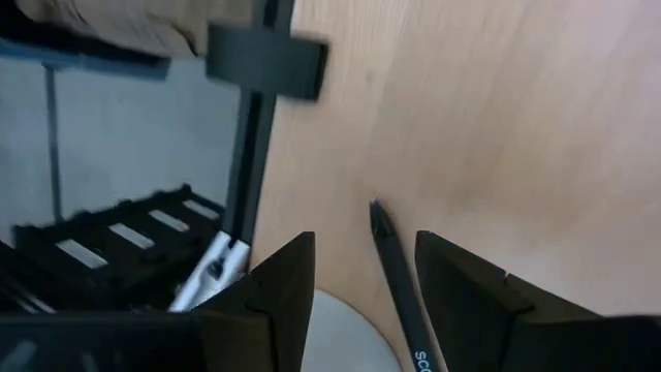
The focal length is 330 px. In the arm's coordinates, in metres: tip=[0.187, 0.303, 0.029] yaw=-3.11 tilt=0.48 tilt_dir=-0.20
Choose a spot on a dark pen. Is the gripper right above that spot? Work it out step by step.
Dark pen: at (398, 284)
Spot straight below the gripper: (388, 219)
Offset right in the picture ~ 0.006 m
Offset up in the picture ~ -0.025 m
Picture right, in the arm's axes = (cos(yaw), sin(yaw)) = (cos(-3.11), sin(-3.11)) = (-1.000, -0.032)
Picture up, in the arm's axes = (-sin(yaw), cos(yaw)) = (0.032, -1.000)
Move = offset right * picture right + offset up * picture up = 0.006 * (-1.000, -0.032) + (-0.025) * (0.032, -1.000) = (-0.007, 0.025) m
Goal = tip + move = (0.187, 0.303) + (-0.007, 0.025) = (0.180, 0.328) m
Distance to move = sqrt((-0.007)**2 + 0.025**2) = 0.026 m
Lined up (within 0.02 m)? 0.026 >= 0.02, so no
